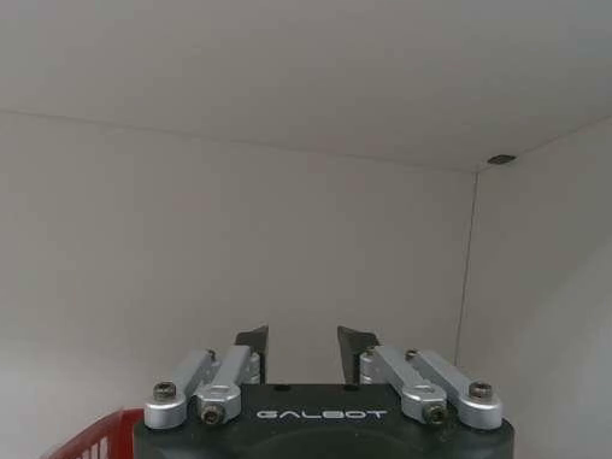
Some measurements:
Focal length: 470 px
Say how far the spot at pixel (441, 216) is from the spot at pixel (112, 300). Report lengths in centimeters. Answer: 25.2 centimeters
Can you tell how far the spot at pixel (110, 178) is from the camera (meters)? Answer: 0.342 meters
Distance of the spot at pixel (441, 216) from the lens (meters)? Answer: 0.359 meters
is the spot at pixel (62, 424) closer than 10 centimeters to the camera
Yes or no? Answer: no
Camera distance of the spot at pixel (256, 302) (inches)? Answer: 13.6 inches
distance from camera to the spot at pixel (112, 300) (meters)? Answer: 0.337 meters
